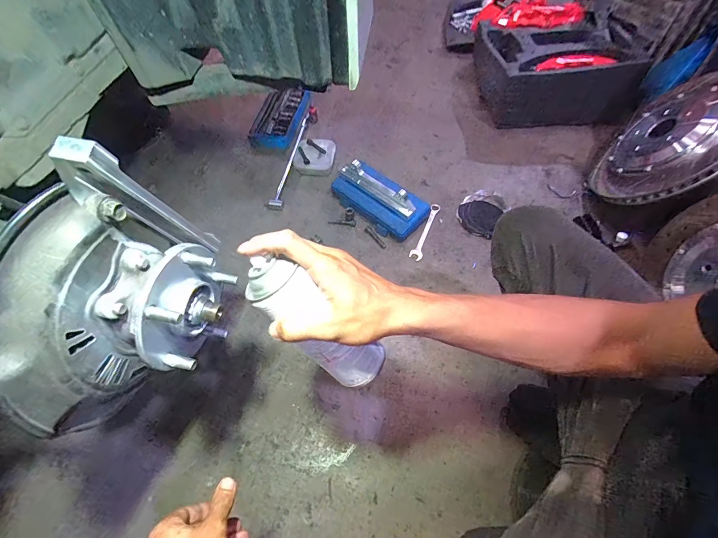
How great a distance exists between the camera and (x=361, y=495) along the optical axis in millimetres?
646

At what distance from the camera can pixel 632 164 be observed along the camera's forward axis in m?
0.876

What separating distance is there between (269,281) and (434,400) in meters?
0.545

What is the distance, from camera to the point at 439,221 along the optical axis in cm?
95.2

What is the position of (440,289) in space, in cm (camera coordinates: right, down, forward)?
(19.9, 5.0, 85.5)

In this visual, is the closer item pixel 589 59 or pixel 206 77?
pixel 206 77

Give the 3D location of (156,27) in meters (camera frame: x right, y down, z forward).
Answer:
(-0.308, -0.368, 0.531)

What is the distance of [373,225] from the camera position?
3.041 ft

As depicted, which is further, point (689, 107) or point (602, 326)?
point (689, 107)

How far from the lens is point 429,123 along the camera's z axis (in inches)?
45.07

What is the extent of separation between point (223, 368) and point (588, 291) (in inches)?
28.19

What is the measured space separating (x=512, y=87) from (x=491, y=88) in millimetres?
66

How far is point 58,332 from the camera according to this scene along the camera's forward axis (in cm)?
29.4

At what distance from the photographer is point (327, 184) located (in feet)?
3.305

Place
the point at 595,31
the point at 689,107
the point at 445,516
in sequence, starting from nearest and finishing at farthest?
the point at 445,516
the point at 689,107
the point at 595,31

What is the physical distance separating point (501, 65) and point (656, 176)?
1.708 feet

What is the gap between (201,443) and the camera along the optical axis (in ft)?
2.238

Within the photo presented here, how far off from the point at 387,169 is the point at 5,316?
3.095 ft

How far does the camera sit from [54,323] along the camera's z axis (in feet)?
0.952

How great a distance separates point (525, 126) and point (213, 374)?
1.210 meters

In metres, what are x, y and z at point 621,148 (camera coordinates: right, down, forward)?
(0.705, -0.324, 0.936)

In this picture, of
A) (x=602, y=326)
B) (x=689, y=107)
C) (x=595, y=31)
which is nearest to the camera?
(x=602, y=326)

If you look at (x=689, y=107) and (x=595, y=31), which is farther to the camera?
(x=595, y=31)
